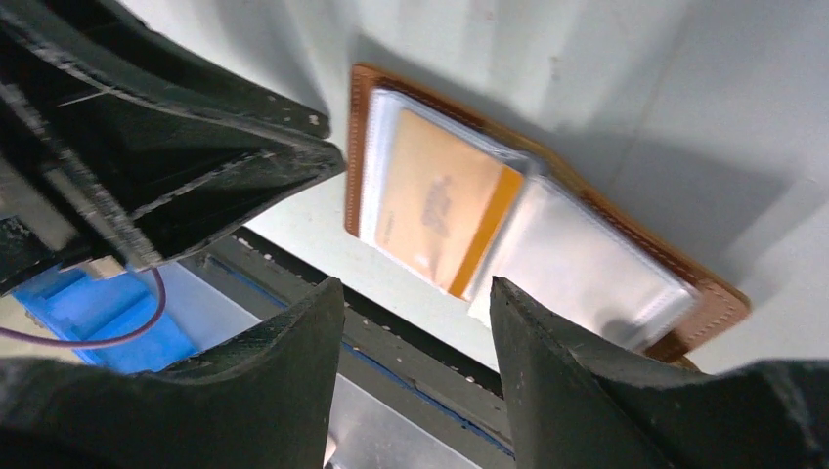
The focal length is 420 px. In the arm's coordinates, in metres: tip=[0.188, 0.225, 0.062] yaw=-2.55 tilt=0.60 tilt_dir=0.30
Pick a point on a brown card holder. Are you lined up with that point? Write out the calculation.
Brown card holder: pixel (723, 307)
Where the gripper would land if lowered vertically: (470, 223)
Offset right in the image ≈ 0.087 m
Offset up in the image ≈ 0.017 m (measured parallel to the ground, though from here the point appears below the landing spot)
Image right, in the arm's axes = (cos(yaw), sin(yaw)) = (cos(-2.55), sin(-2.55)) = (-0.830, -0.558)
Image up, in the arm's axes = (-sin(yaw), cos(yaw)) = (0.558, -0.830)
Move = offset right * image right + offset up * image up = 0.087 * (-0.830, -0.558) + 0.017 * (0.558, -0.830) = (-0.063, -0.063) m
Target = tip + move = (0.188, 0.225) + (-0.063, -0.063) = (0.125, 0.162) m
Length of the move = sqrt((-0.063)^2 + (-0.063)^2) = 0.089 m
Lined up (within 0.02 m)? 0.089 >= 0.02, so no
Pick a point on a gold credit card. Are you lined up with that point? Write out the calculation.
Gold credit card: pixel (453, 188)
Where the gripper would land if lowered vertically: (470, 223)
Offset right in the image ≈ -0.009 m
Offset up in the image ≈ 0.014 m
Image right, in the arm's axes = (cos(yaw), sin(yaw)) = (cos(-2.55), sin(-2.55)) = (-0.830, -0.558)
Image up, in the arm's axes = (-sin(yaw), cos(yaw)) = (0.558, -0.830)
Move = offset right * image right + offset up * image up = -0.009 * (-0.830, -0.558) + 0.014 * (0.558, -0.830) = (0.015, -0.007) m
Target = tip + move = (0.188, 0.225) + (0.015, -0.007) = (0.203, 0.218) m
Length of the move = sqrt(0.015^2 + (-0.007)^2) = 0.017 m
Lined up (within 0.02 m)? 0.017 < 0.02, so yes
